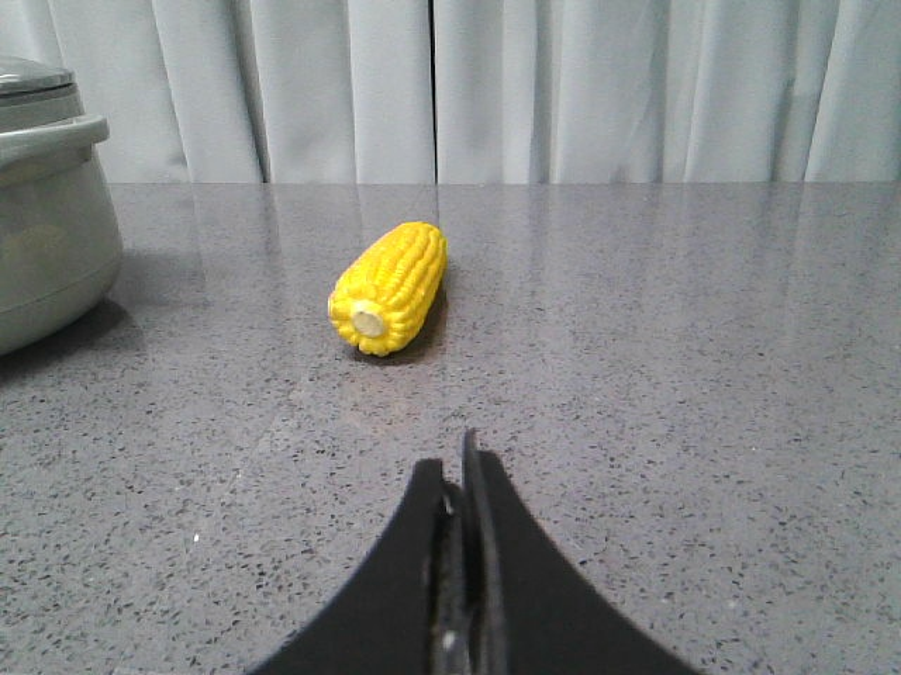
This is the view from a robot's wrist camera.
- If a printed copy of the photo were rotated by 180 degrees twice, where would the pot at (61, 242) be, left or right?
= left
- Which image half, right or left, should the arm drop a lid in so it is on the other side from the pot at (61, 242)?
= right
